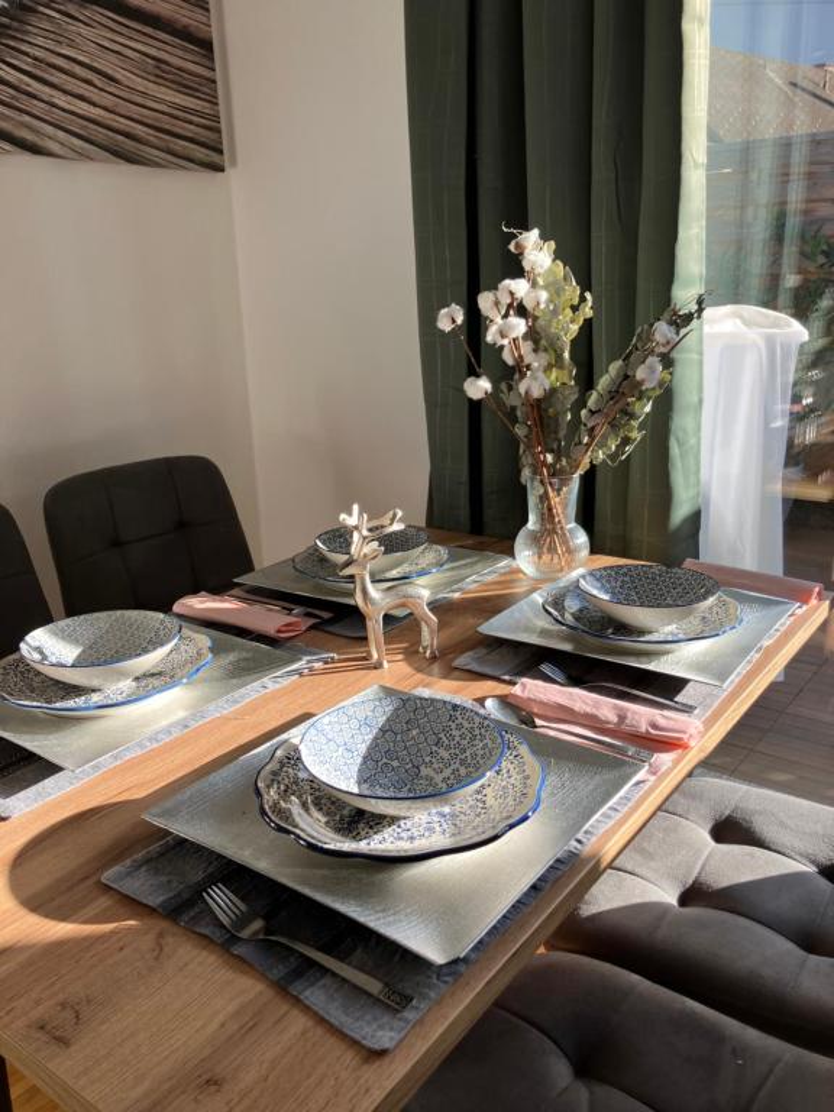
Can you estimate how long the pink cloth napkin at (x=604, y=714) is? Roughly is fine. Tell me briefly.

Roughly 0.2 meters.

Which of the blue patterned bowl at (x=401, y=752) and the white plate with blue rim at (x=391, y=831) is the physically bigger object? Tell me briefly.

The white plate with blue rim is bigger.

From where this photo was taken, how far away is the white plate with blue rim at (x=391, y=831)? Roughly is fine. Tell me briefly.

1.4 meters.

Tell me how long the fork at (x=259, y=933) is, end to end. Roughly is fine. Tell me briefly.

0.2 meters or so.

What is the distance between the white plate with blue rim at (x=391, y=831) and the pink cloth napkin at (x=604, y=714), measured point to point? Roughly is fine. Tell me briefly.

That's roughly 0.3 meters.

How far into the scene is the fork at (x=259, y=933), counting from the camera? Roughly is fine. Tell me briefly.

Estimated at 1.3 meters.

